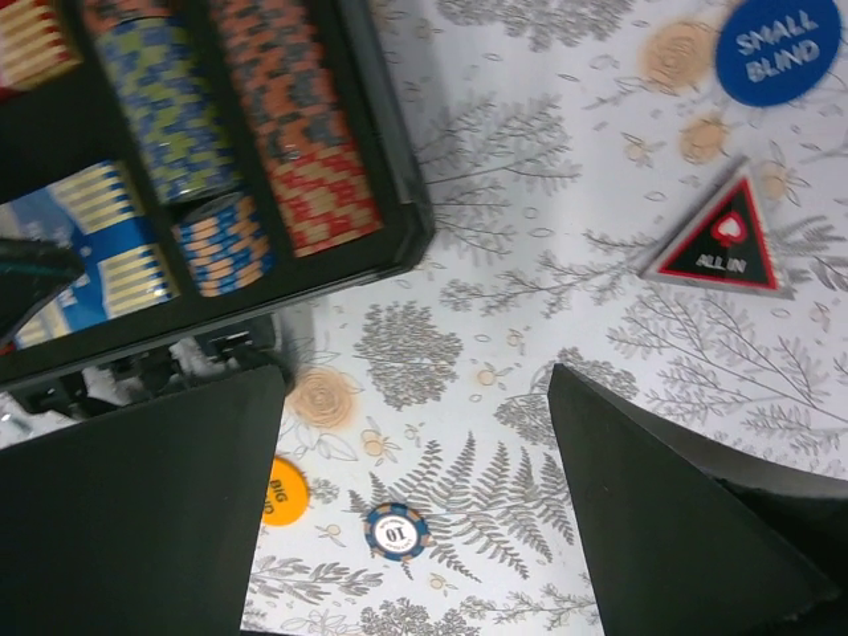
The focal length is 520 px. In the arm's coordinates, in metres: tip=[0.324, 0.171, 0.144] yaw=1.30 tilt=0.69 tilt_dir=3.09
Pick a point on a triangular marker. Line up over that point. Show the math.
Triangular marker: pixel (720, 251)
Spot straight below the gripper: (458, 299)
Offset right in the picture ≈ 0.124 m
Offset up in the picture ≈ 0.027 m
Picture right, in the arm's axes = (cos(yaw), sin(yaw)) = (cos(1.30), sin(1.30)) = (0.267, 0.964)
Picture up, in the arm's axes = (-sin(yaw), cos(yaw)) = (-0.964, 0.267)
Move = offset right · picture right + offset up · picture up = 0.124 · (0.267, 0.964) + 0.027 · (-0.964, 0.267) = (0.007, 0.127) m
New position = tip + move = (0.324, 0.171) + (0.007, 0.127) = (0.331, 0.298) m
Distance to move = √(0.007² + 0.127²) = 0.127 m
Already lined up (within 0.02 m)? 0.127 ≥ 0.02, so no
